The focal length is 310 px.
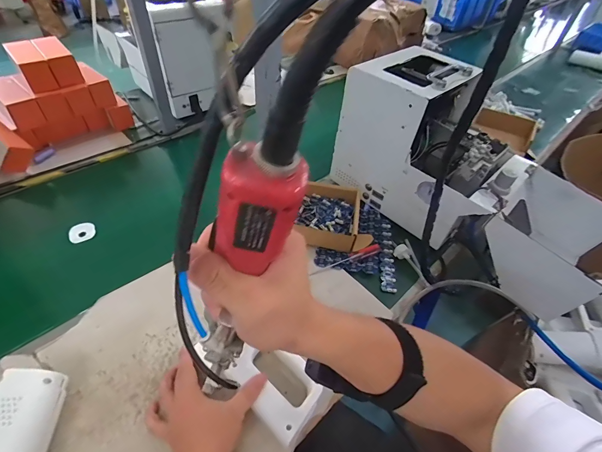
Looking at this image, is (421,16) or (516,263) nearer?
(516,263)

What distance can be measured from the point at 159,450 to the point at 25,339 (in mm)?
509

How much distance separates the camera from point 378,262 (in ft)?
1.99

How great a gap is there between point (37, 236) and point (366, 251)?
0.78 m

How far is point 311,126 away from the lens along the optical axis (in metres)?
0.72

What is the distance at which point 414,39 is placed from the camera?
1227mm

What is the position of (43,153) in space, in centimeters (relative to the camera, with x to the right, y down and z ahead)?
(-62.8, -17.7, 76.2)

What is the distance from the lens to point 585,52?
6.270ft

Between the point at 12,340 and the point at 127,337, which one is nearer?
the point at 127,337

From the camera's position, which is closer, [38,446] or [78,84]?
[38,446]

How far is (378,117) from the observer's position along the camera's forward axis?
58.0 cm

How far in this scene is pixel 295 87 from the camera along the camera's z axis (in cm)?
11.8

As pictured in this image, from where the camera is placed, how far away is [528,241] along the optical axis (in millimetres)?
494

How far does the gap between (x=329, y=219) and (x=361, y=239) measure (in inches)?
3.11

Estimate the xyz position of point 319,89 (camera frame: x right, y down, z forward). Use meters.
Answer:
(0.039, -0.286, 0.655)

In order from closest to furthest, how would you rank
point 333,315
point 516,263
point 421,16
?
point 333,315
point 516,263
point 421,16

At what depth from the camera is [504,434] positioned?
26.7cm

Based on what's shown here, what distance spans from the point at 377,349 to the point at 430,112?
1.643 ft

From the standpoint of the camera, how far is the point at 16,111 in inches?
27.79

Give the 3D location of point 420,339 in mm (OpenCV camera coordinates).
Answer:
(120, 114, 315)

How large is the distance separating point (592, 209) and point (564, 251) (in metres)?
0.13

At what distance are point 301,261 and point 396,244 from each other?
0.46m

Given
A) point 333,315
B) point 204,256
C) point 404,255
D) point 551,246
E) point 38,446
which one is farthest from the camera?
point 551,246
